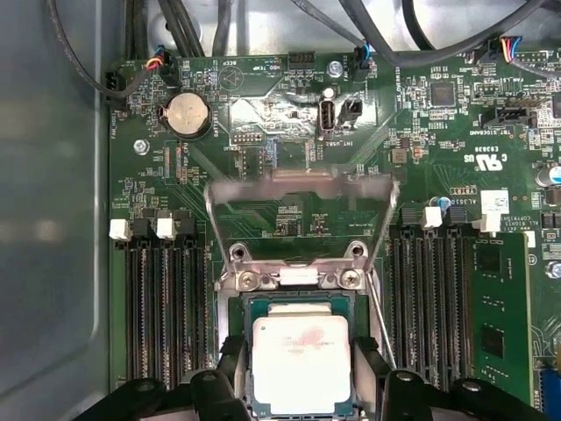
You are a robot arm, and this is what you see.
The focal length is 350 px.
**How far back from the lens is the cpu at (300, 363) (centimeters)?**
15.3 cm

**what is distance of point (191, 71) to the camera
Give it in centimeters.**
17.0 cm

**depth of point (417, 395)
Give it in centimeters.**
9.5 cm

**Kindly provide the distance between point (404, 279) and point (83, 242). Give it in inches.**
5.7 in

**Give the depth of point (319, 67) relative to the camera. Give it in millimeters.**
169 mm

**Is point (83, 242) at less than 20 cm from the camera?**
yes

